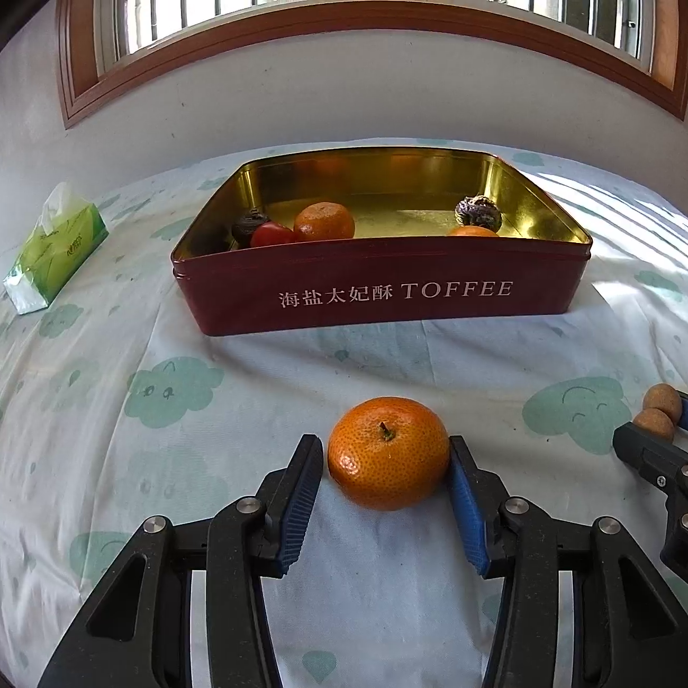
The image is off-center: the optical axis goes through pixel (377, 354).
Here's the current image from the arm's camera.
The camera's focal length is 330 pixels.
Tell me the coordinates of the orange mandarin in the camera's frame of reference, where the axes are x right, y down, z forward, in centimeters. 0.2, 3.1, 9.6
